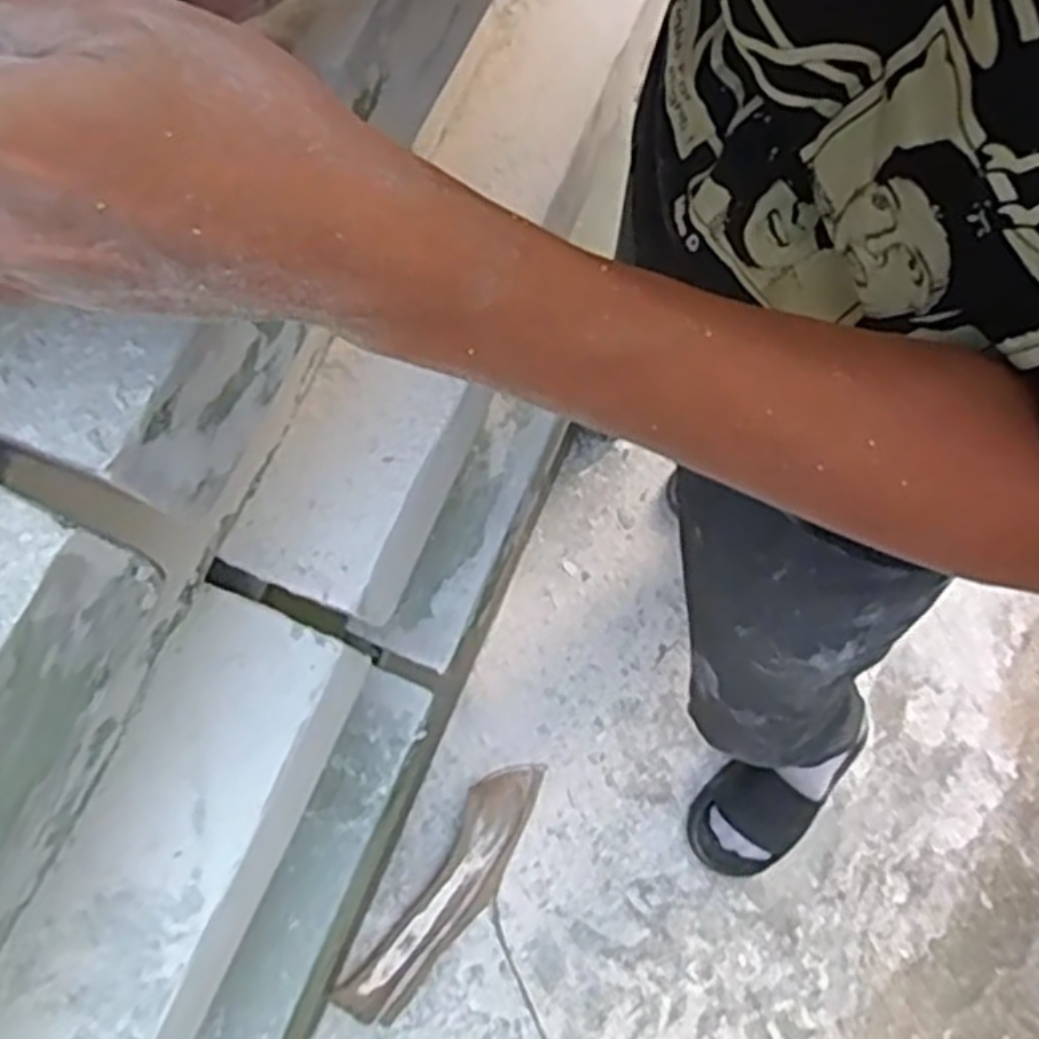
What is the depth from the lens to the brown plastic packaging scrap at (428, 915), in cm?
121.0
